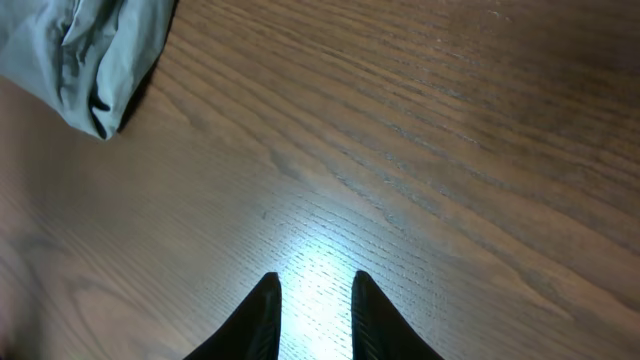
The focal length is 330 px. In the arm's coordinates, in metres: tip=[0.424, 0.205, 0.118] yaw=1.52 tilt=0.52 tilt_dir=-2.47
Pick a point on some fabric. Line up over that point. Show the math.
Fabric: at (81, 45)
Going straight down, the gripper lands at: (386, 224)
Error right in the picture ≈ -0.275 m
Error up in the picture ≈ 0.146 m
Picture right, in the arm's axes = (cos(yaw), sin(yaw)) = (cos(1.52), sin(1.52)) = (0.051, 0.999)
Picture up, in the arm's axes = (-sin(yaw), cos(yaw)) = (-0.999, 0.051)
Move = error right × picture right + error up × picture up = -0.275 × (0.051, 0.999) + 0.146 × (-0.999, 0.051) = (-0.160, -0.267) m
Target = tip + move = (0.424, 0.205) + (-0.160, -0.267) = (0.264, -0.062) m
Distance to move = √((-0.160)² + (-0.267)²) = 0.311 m
Already lined up (within 0.02 m)? 0.311 ≥ 0.02, so no
